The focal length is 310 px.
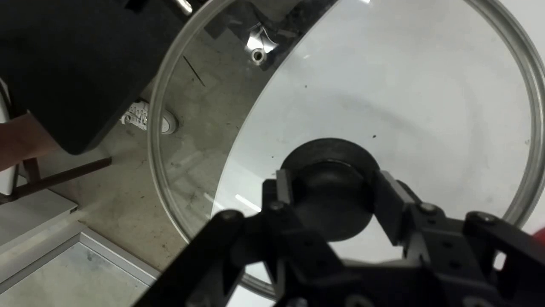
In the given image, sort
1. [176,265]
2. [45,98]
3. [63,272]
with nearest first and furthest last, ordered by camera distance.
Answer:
[176,265], [45,98], [63,272]

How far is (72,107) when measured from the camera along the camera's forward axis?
313mm

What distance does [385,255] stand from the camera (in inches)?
13.24

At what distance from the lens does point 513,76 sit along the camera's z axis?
0.25 metres

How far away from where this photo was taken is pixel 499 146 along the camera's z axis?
0.890 feet

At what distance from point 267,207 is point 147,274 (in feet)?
5.27

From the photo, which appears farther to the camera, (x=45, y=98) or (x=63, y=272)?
(x=63, y=272)

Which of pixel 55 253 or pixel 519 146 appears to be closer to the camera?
pixel 519 146

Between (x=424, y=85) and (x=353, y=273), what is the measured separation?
0.23 m

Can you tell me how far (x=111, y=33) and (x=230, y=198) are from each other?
202mm

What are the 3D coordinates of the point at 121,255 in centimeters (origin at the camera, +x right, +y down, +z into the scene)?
(-74.0, 49.1, 152.3)

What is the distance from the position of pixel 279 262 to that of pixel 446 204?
9.84 inches

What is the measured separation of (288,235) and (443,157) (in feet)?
0.78

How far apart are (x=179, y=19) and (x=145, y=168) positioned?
1.22 metres

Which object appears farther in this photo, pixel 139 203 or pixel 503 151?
pixel 139 203

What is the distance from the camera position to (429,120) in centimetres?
27.7

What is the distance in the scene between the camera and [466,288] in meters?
0.08

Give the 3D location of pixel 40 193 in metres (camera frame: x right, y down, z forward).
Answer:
(-1.122, 0.188, 1.510)

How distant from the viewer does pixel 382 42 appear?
26.6 cm

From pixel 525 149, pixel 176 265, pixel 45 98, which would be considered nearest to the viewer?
pixel 176 265

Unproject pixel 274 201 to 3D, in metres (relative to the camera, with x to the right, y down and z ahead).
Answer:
(0.001, 0.020, 0.131)

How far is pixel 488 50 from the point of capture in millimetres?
250

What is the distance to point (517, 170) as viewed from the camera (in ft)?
0.90
